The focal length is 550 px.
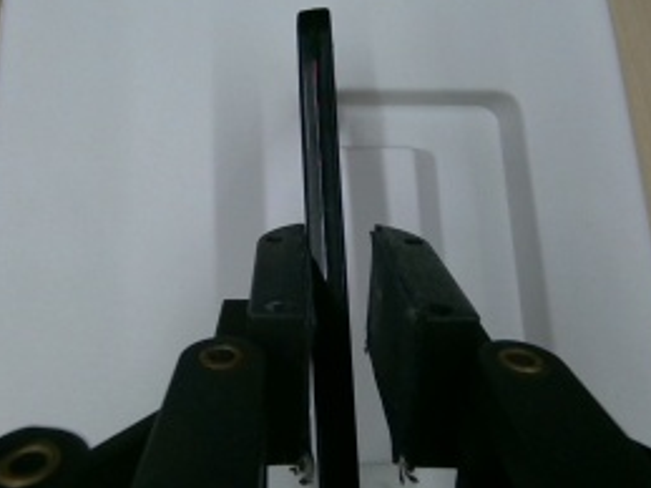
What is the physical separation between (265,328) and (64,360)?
0.194ft

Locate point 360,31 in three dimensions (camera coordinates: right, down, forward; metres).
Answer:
(0.009, -0.055, 0.140)

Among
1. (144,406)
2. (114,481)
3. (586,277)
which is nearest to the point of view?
(114,481)

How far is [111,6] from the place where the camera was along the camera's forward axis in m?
0.14

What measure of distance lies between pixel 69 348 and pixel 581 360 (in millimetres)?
118

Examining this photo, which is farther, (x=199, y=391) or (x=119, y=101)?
(x=119, y=101)

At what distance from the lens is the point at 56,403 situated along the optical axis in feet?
0.34

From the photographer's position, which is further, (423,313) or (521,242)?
(521,242)

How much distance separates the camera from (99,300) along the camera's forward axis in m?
0.12

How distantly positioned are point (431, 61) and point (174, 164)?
0.07 metres

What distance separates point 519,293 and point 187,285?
84 mm

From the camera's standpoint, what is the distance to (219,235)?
0.384 ft

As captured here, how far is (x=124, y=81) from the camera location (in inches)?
4.93

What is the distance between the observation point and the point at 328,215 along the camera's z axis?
0.315 ft

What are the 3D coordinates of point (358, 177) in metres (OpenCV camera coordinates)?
(0.008, -0.016, 0.133)

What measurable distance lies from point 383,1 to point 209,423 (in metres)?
0.12

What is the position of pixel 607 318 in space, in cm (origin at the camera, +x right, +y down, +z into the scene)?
(7.1, 1.9, 14.4)

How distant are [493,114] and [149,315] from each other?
10.1 centimetres

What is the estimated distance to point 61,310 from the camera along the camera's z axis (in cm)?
12.4

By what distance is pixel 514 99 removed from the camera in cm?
14.5

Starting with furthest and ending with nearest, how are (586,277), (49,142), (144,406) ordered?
(586,277) → (49,142) → (144,406)

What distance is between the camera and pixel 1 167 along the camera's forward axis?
0.13 metres

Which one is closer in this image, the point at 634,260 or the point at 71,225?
the point at 71,225
